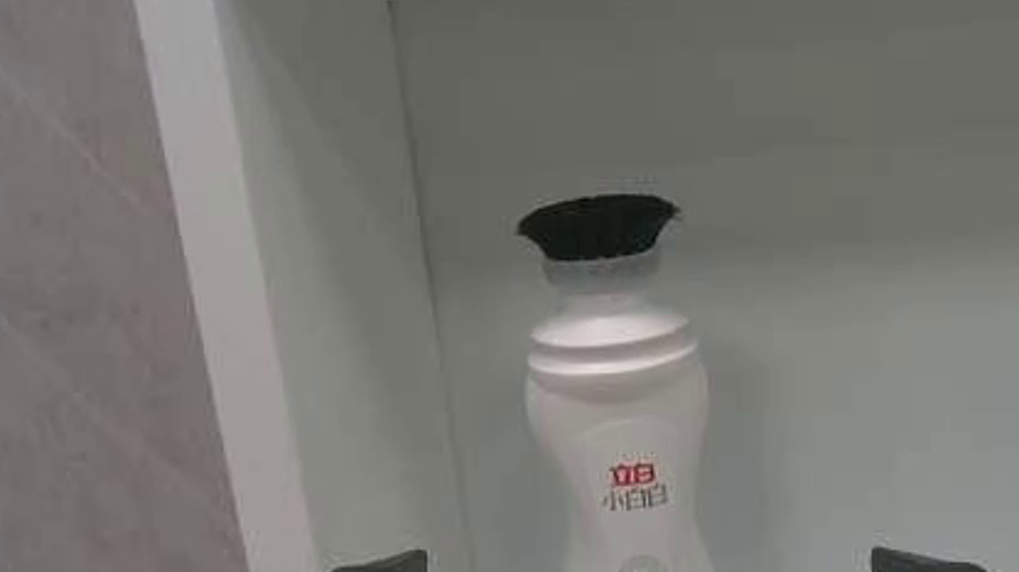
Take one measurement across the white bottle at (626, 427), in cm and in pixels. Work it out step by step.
True size ≈ 3.8 cm
Endpoints: (538, 437), (704, 419)
Size in pixels = √((704 - 538)² + (437 - 419)²) = 167 px
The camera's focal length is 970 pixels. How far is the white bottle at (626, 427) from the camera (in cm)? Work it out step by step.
Distance from the camera = focal length · true size / size in pixels = 970 · 3.8 / 167 = 22.1 cm
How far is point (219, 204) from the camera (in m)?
0.190
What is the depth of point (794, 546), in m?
0.293
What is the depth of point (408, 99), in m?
0.279
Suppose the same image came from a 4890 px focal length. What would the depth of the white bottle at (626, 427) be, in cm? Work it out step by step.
Distance from the camera = focal length · true size / size in pixels = 4890 · 3.8 / 167 = 111.3 cm
